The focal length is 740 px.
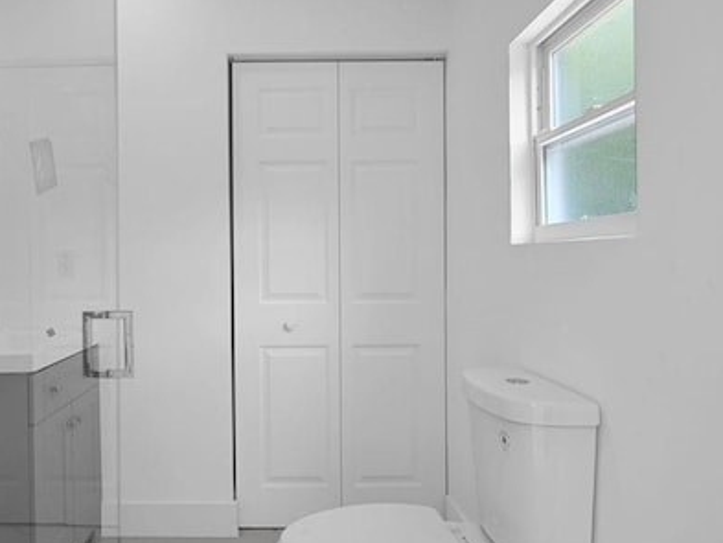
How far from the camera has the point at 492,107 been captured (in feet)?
8.63

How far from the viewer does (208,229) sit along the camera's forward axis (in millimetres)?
3096

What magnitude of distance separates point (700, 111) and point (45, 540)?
1.40m

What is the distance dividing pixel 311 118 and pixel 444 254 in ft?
2.72

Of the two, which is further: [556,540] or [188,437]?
[188,437]

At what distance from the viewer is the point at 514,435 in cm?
181

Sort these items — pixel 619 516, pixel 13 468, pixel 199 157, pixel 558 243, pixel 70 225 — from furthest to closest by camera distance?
pixel 199 157
pixel 558 243
pixel 619 516
pixel 70 225
pixel 13 468

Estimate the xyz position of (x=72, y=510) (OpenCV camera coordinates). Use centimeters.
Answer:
(-57, 47, 142)

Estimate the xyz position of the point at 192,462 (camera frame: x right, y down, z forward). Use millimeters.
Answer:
(-722, 817, 3109)

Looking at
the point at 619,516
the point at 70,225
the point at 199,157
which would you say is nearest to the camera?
the point at 70,225

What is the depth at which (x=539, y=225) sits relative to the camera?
2.38 m

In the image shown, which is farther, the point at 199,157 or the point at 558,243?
the point at 199,157

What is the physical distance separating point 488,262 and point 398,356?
0.79 metres

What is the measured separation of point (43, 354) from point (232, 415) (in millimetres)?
1953

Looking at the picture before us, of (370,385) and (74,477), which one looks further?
(370,385)

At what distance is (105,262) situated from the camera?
5.29 ft

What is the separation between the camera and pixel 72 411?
1435 millimetres

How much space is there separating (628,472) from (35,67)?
142cm

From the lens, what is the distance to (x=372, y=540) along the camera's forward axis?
75.8 inches

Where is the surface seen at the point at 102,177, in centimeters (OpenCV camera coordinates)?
(-57, -21, 158)

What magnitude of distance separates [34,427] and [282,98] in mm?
2235

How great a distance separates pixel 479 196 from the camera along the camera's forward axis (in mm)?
2782

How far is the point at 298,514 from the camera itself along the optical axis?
3225 millimetres
